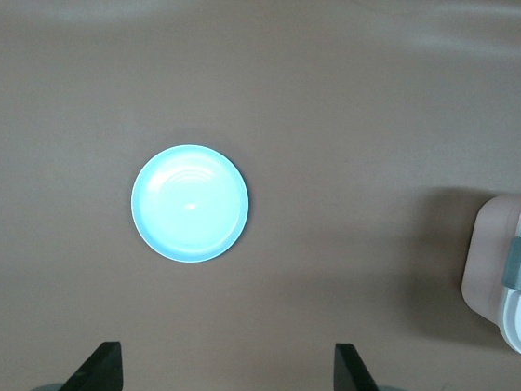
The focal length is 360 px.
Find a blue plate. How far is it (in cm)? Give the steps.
Location: (190, 191)
Endpoints: (189, 145), (189, 262)
Size in pixels = 262 − 145 = 117 px
Physical size ≈ 18.5 cm
Distance from the camera = focal length × physical size ÷ size in pixels = 360 × 18.5 ÷ 117 = 56.9 cm
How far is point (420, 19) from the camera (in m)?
0.562
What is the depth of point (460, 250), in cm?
59.3
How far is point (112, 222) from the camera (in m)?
0.591
